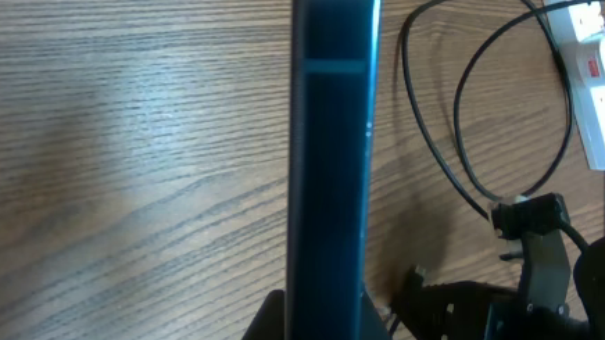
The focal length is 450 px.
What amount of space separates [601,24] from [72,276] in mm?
526

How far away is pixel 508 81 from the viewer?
17.03 inches

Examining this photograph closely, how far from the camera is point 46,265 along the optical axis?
24.5 cm

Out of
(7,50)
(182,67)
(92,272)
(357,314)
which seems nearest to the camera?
(357,314)

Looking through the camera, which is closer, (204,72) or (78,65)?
(78,65)

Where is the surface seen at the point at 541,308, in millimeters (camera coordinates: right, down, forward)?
(148, 85, 281)

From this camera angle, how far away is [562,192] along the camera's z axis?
0.481 meters

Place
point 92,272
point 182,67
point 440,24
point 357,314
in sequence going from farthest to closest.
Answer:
point 440,24, point 182,67, point 92,272, point 357,314

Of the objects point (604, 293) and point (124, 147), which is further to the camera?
point (124, 147)

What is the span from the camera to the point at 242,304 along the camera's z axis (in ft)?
0.995

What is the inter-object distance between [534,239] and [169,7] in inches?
10.70

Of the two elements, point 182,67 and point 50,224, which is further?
point 182,67

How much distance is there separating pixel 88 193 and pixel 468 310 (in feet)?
0.791

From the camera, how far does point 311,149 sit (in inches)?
2.13

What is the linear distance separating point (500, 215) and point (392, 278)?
10.4 centimetres

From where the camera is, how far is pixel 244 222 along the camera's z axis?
0.302m

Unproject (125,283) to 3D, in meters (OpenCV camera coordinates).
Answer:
(-0.104, 0.067, 0.266)

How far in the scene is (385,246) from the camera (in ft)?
1.191

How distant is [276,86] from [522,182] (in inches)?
11.09

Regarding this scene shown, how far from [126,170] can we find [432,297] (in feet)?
0.747

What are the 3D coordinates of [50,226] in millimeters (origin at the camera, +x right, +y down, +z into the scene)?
(-138, 31, 245)

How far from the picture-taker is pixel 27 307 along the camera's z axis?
0.241 meters

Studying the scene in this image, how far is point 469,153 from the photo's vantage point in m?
0.408
